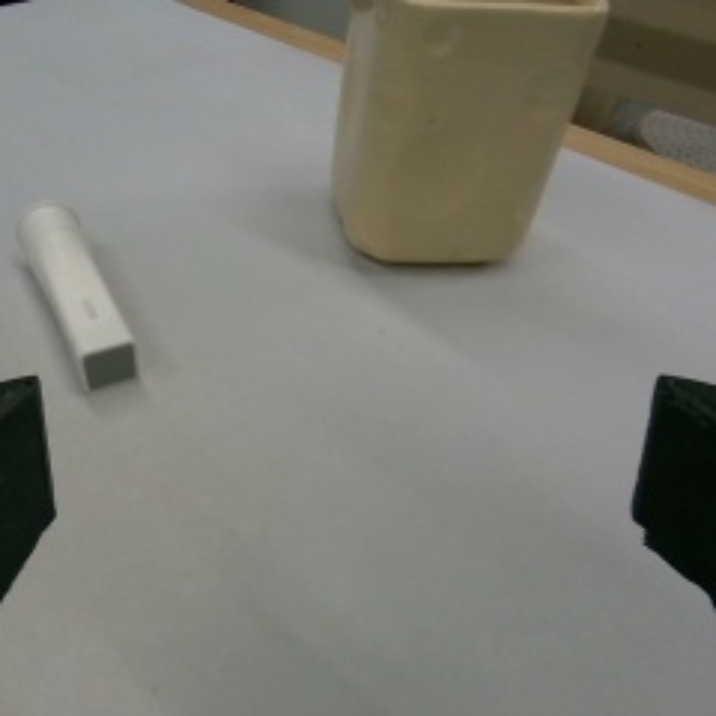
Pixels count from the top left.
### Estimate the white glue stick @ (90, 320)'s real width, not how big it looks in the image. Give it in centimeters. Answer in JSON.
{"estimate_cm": 1.9}

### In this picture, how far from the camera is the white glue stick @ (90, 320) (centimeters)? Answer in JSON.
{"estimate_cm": 22.1}

